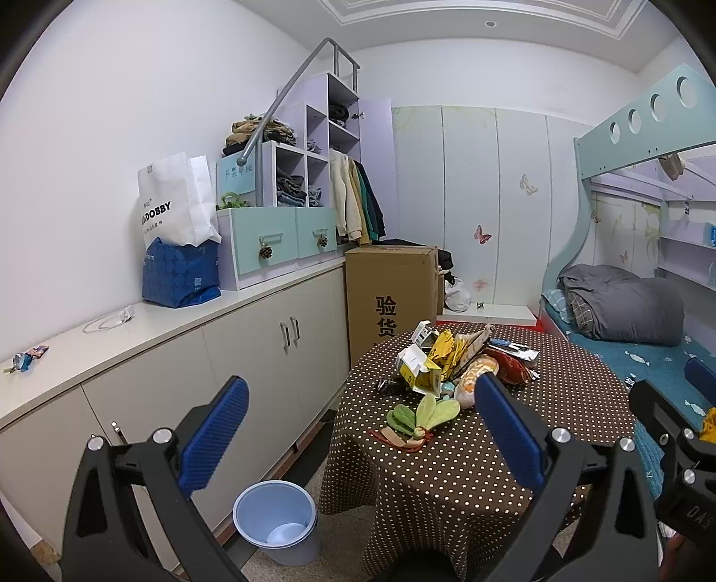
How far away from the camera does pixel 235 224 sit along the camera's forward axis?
85.6 cm

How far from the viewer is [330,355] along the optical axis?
1.37 metres

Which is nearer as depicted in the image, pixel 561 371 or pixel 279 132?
pixel 561 371

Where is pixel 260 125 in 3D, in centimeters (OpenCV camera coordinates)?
(-41.4, -72.1, 92.0)

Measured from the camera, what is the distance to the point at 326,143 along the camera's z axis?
1379 millimetres

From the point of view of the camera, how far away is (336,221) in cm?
149.1

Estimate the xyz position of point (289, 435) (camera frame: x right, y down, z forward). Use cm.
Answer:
(-30.2, 58.6, 105.3)

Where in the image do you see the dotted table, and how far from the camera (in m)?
[492,466], 0.260 m

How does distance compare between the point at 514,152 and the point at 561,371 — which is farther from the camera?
the point at 514,152

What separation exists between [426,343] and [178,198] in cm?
82.5

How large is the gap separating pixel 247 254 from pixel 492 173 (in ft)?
5.40

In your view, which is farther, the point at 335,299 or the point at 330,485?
the point at 335,299

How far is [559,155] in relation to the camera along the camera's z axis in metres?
1.36

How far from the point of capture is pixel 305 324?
1.14 m

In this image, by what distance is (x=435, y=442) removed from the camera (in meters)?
0.32

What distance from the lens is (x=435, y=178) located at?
1.75 m

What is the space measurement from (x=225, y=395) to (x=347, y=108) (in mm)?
2199

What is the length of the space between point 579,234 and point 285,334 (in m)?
1.97

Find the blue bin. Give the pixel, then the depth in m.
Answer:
(276, 519), 0.684 m
